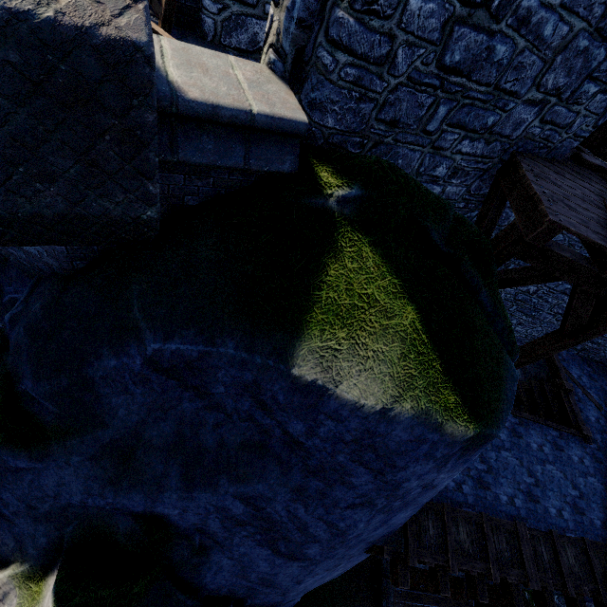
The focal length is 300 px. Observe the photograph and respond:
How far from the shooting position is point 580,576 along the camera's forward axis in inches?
267

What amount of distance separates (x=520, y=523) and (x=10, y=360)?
33.0 feet

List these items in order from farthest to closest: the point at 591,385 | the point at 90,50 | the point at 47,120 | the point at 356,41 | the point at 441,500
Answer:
the point at 591,385 > the point at 441,500 > the point at 356,41 > the point at 47,120 > the point at 90,50

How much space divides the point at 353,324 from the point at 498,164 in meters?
3.78

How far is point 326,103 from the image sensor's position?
3.00 m

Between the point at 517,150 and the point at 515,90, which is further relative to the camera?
the point at 517,150

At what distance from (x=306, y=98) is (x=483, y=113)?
226 cm

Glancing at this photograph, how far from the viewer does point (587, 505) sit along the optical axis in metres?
7.91

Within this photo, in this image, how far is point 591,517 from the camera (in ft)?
25.4

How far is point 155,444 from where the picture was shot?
383cm

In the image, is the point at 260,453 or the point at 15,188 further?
the point at 260,453

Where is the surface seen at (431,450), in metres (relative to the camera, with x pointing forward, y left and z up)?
(3.45, -1.45, -1.68)

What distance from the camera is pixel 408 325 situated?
3168 mm

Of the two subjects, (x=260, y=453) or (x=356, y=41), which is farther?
(x=260, y=453)

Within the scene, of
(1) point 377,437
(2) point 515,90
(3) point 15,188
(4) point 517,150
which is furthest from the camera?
(4) point 517,150

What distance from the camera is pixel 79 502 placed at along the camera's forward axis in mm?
4086

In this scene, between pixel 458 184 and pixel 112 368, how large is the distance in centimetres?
545

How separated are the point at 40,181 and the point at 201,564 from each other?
19.4 feet

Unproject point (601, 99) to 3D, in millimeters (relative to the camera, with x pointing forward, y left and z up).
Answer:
(4199, -4127, 2828)

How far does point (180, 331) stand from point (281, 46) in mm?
2979

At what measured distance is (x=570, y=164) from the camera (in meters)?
5.30

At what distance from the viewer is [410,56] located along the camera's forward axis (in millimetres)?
2834

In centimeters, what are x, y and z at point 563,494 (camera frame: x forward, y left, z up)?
(782, -671, -492)
